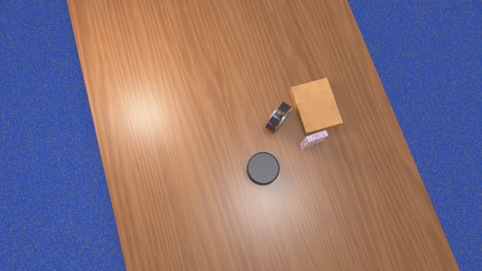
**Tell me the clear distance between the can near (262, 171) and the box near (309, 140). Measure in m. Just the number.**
0.077

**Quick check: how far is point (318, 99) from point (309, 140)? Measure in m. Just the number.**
0.147

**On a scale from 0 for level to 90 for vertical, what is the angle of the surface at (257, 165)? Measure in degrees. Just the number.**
0

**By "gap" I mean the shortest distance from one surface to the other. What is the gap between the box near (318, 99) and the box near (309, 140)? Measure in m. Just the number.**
0.018

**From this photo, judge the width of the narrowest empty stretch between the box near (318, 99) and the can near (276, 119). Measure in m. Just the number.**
0.018

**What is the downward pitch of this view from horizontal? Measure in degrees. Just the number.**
77

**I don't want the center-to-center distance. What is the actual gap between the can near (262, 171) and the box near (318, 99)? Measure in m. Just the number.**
0.105

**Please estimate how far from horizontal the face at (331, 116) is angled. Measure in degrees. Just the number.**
0

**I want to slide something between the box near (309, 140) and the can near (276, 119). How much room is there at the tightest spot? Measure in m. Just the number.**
0.069

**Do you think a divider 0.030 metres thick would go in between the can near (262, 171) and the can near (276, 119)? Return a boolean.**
True

